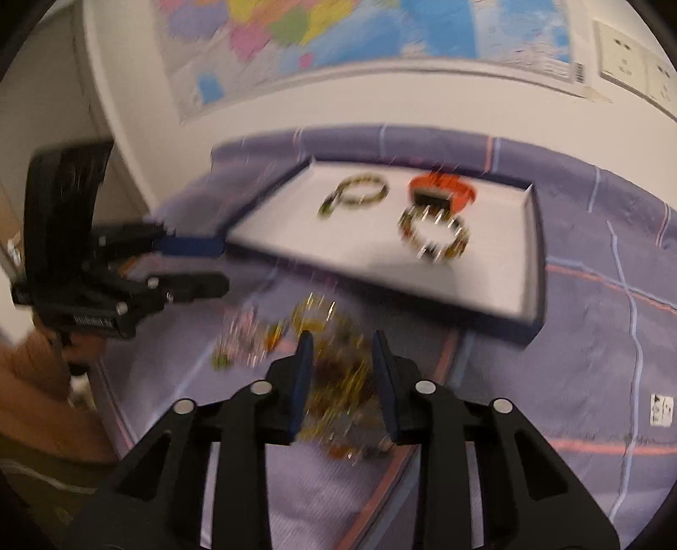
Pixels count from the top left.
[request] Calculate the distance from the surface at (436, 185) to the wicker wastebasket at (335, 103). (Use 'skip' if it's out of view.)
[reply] skip
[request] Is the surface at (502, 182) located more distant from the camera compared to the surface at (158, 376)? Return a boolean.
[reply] True
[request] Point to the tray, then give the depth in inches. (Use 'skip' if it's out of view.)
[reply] (364, 262), 8.7in
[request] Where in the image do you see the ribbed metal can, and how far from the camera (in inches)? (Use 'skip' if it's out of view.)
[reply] skip
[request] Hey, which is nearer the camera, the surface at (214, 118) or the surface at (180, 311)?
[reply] The surface at (180, 311)
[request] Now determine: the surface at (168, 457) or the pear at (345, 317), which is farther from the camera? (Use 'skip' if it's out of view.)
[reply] skip
